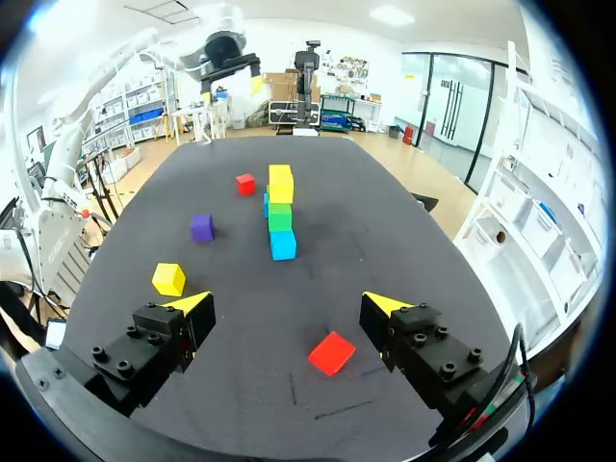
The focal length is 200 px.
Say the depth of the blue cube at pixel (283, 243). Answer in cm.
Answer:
26.1
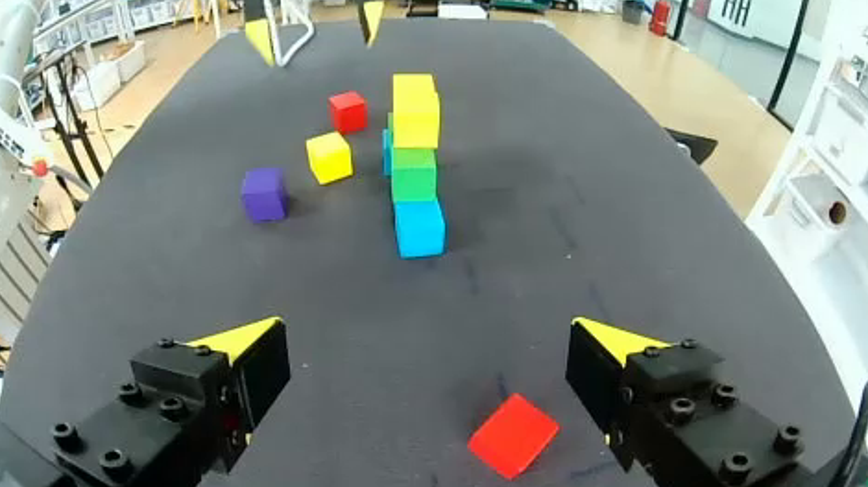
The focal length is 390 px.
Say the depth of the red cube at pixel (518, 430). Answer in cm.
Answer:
15.3
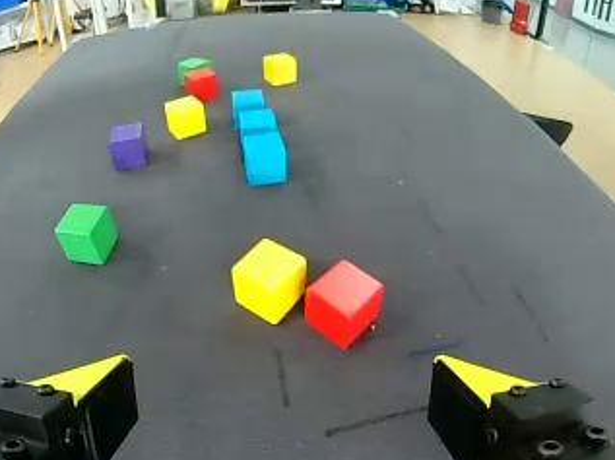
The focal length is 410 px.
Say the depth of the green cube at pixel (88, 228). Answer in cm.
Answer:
24.3
